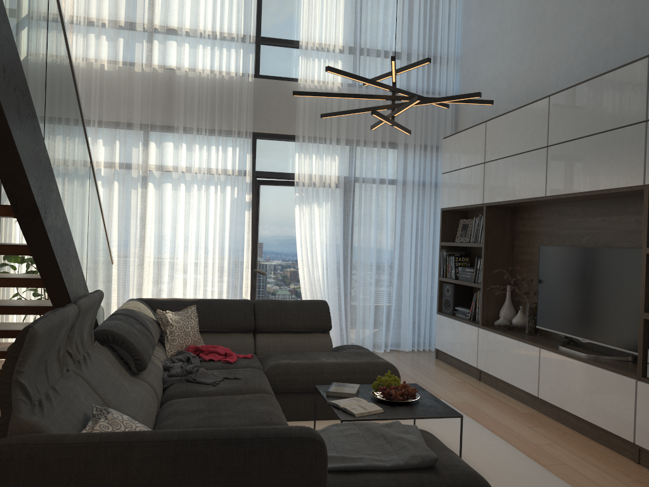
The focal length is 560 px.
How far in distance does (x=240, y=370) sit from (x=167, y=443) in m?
1.94

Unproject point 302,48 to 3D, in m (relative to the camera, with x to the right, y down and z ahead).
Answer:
(-0.25, -2.19, 6.32)

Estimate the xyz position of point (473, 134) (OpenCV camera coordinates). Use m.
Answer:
(1.48, -1.09, 5.61)

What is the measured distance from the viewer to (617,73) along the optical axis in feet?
12.0

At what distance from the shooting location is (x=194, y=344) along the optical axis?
4.29 metres

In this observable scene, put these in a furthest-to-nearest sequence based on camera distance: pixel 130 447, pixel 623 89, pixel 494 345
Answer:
1. pixel 494 345
2. pixel 623 89
3. pixel 130 447

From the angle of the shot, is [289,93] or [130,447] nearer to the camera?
[130,447]

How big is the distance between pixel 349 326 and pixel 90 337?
3.86 m

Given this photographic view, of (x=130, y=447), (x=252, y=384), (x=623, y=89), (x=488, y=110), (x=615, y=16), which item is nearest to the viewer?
(x=130, y=447)

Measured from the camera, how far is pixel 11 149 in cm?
201

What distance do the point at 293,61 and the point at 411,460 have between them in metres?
5.38

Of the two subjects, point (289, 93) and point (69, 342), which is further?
point (289, 93)

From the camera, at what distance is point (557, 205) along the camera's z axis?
4776mm

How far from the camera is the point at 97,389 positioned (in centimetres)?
246

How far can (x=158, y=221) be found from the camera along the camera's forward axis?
599 cm

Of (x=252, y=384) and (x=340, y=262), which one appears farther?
(x=340, y=262)

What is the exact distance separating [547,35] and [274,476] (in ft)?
15.3

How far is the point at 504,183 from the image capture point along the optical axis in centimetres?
500

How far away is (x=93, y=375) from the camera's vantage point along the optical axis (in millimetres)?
2536

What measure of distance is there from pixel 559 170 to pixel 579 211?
483 millimetres

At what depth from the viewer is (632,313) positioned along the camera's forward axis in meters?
3.72

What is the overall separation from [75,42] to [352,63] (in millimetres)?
2947

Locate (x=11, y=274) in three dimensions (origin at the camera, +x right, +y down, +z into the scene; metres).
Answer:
(-1.71, 0.17, 3.07)
